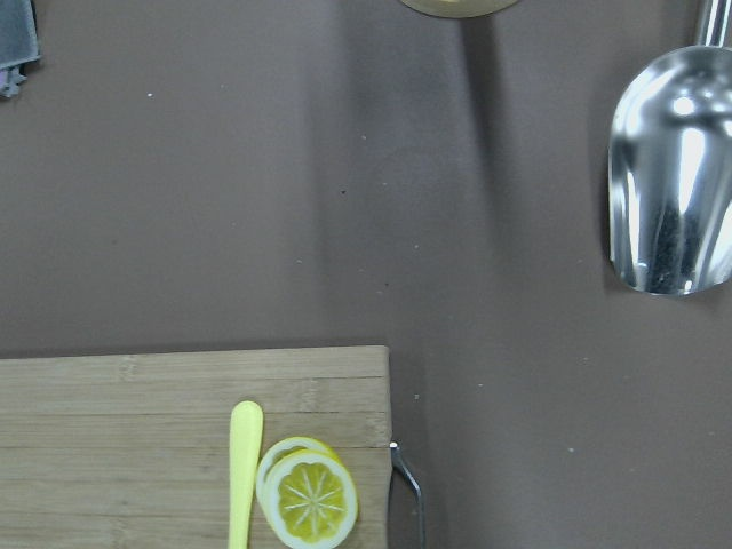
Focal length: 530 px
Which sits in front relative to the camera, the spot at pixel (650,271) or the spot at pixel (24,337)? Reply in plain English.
When the spot at pixel (650,271) and the spot at pixel (24,337) are compared by distance to the camera, the closer is the spot at pixel (650,271).
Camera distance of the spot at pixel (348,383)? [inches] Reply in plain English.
The spot at pixel (348,383) is at a depth of 13.9 in.
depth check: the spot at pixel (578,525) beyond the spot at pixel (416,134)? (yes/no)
no
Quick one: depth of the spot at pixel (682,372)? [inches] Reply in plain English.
In this image, the depth of the spot at pixel (682,372) is roughly 13.3 in.
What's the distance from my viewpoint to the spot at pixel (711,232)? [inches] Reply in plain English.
The spot at pixel (711,232) is at a depth of 12.8 in.
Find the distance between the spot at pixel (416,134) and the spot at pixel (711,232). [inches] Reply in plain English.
In the real scene, the spot at pixel (416,134) and the spot at pixel (711,232) are separated by 8.0 in, point to point.
